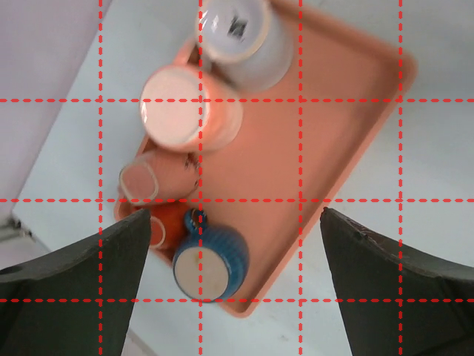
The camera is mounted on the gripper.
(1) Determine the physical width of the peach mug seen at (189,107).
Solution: Around 7.8 centimetres
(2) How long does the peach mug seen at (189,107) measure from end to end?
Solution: Around 11.2 centimetres
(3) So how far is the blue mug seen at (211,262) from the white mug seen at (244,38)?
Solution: Around 21.6 centimetres
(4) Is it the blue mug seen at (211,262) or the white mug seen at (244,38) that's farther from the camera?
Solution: The blue mug
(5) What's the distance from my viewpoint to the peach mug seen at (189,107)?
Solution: Around 26.3 centimetres
